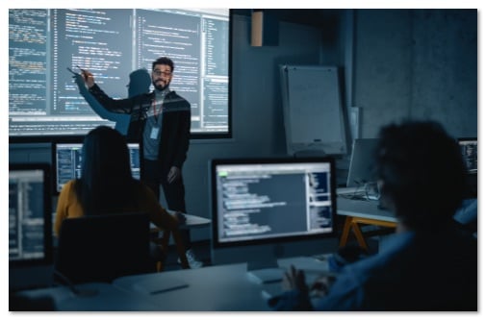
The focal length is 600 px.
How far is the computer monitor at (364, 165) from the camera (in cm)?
413.7
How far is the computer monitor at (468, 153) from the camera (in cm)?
485.9
